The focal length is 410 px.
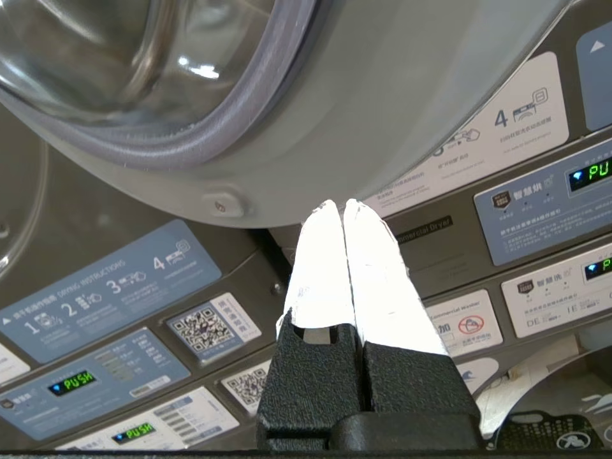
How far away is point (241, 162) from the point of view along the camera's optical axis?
0.226m

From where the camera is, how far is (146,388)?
594 millimetres

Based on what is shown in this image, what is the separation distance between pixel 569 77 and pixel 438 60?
340mm

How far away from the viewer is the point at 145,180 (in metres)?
0.304

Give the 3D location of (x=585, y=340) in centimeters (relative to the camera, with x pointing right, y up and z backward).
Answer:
(40.0, -16.0, -58.4)

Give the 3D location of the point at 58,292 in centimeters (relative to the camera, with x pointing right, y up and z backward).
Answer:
(-30.6, -7.8, -50.4)

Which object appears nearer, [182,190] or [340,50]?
[340,50]

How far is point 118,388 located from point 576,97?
0.671 meters

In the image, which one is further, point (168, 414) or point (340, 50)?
point (168, 414)

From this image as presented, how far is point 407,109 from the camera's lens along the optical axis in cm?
15.1

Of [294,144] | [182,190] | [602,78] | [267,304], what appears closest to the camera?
[294,144]

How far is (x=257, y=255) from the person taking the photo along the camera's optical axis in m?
0.543

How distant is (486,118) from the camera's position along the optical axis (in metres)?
0.409

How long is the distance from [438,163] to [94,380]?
541 mm

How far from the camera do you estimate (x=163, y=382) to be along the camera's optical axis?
23.29 inches

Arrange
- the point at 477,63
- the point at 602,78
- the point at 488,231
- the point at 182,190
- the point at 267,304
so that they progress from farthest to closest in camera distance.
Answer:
the point at 267,304 > the point at 488,231 > the point at 602,78 > the point at 182,190 > the point at 477,63

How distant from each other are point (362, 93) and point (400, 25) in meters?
0.029

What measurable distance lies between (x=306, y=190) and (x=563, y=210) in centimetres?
38.6

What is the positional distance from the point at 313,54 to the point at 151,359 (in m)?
0.533

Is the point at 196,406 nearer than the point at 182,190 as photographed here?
No

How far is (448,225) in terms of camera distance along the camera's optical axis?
0.472m

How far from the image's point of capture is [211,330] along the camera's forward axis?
56.4 centimetres

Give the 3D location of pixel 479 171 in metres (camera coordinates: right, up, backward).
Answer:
(0.184, 0.062, -0.440)
